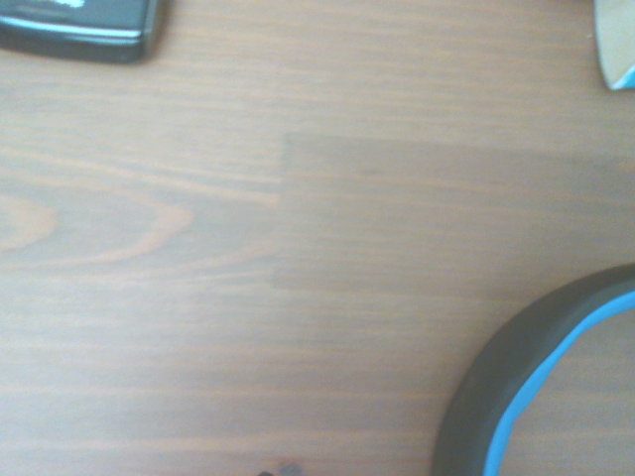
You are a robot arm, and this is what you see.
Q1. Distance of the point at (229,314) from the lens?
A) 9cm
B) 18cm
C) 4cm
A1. B

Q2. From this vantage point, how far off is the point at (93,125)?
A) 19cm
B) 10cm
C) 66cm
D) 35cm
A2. A

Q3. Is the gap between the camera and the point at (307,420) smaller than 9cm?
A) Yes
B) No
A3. B

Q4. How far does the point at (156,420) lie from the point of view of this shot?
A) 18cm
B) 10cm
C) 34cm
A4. A

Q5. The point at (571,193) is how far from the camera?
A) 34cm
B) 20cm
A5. B

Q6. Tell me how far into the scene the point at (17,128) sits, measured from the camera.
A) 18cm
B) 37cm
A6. A

